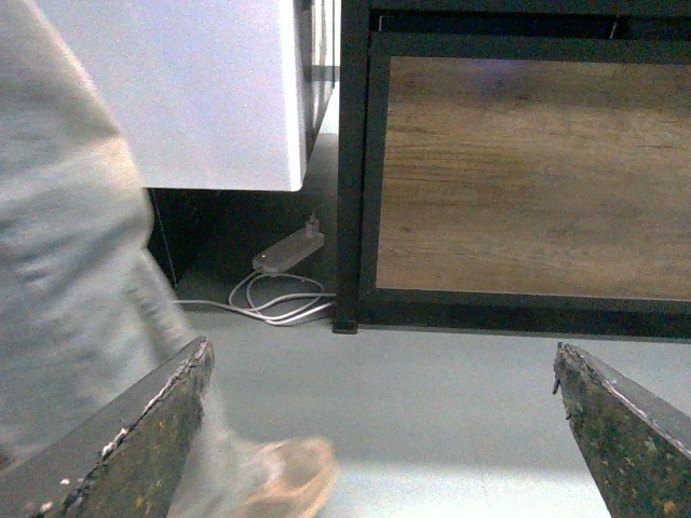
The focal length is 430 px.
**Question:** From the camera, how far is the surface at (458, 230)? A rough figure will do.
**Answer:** 70 cm.

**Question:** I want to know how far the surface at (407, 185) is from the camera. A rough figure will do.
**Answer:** It's roughly 67 cm from the lens.

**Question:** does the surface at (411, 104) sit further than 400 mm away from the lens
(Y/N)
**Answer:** Y

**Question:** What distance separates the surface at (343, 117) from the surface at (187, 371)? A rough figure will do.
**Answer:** Roughly 58 cm.

